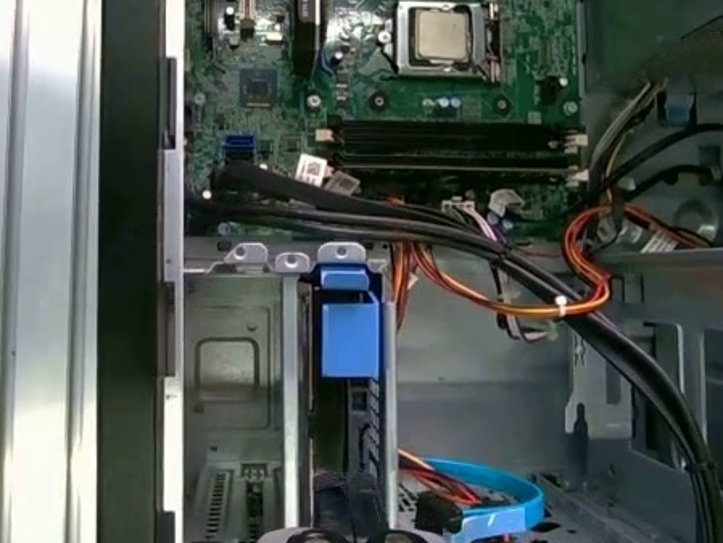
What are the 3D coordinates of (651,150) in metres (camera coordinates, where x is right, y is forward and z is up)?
(0.169, 0.384, 0.071)

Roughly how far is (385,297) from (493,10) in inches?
9.01

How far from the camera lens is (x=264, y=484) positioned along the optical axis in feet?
1.107

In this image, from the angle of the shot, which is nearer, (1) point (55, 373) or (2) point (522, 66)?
(1) point (55, 373)

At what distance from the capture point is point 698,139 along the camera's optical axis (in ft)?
1.375

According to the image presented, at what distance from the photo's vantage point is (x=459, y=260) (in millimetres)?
398

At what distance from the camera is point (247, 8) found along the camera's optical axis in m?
0.353

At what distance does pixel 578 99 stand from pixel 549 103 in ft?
0.072

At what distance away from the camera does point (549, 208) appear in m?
0.393

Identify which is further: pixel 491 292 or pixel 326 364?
pixel 491 292

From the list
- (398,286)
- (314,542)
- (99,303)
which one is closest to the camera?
(314,542)

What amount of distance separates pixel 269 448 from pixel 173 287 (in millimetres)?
194

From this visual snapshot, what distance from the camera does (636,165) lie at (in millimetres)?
385

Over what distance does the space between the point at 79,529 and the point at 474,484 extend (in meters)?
0.234

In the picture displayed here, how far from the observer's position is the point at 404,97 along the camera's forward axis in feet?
1.241

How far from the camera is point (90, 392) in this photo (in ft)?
1.184

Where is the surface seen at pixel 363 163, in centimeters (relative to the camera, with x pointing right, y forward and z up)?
(0.0, 36.2, 6.2)

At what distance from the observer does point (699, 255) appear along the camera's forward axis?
0.290 m

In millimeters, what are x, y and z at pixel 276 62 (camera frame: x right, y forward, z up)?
(-50, 365, 123)

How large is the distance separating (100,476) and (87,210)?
209 millimetres

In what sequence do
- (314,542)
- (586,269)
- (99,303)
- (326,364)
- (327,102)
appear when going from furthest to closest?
(327,102), (586,269), (326,364), (99,303), (314,542)

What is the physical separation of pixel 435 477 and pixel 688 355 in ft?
0.435

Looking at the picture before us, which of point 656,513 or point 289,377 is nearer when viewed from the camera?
point 289,377
